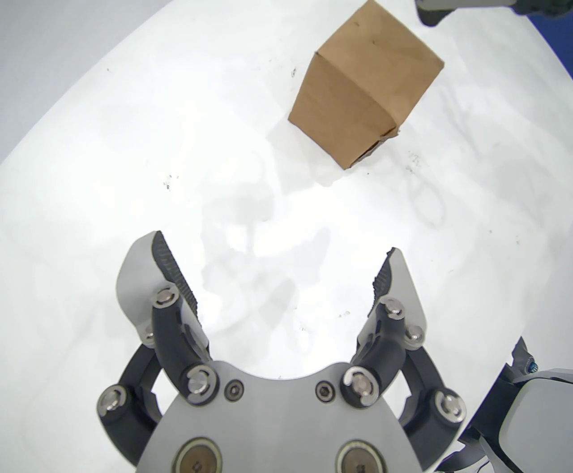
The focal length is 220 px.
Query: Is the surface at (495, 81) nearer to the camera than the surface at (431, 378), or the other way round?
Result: The surface at (431, 378).
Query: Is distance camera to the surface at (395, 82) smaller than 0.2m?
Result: Yes.
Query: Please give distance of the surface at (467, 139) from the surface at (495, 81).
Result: 0.121m.
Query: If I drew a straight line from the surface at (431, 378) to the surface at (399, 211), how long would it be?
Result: 0.206m.
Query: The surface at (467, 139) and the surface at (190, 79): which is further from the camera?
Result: The surface at (467, 139).
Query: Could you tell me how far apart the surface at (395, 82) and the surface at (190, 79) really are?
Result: 0.189m.
